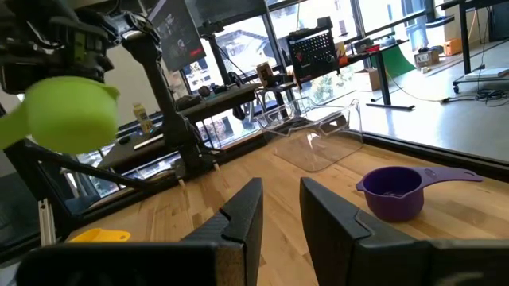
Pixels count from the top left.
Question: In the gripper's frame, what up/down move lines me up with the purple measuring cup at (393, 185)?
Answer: Down by 12.9 cm

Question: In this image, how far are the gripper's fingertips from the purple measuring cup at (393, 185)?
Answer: Around 31.5 cm

